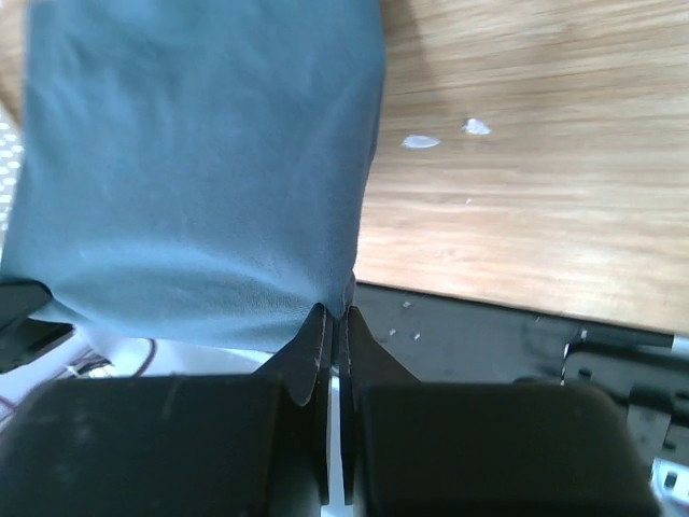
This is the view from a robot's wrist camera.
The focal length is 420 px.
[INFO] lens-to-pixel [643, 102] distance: 14.6 centimeters
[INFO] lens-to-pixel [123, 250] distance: 22.5 centimeters
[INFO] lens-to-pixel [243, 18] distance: 19.7 centimeters
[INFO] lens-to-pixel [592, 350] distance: 21.1 centimeters
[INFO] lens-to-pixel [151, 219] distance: 21.9 centimeters
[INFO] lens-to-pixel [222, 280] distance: 19.2 centimeters
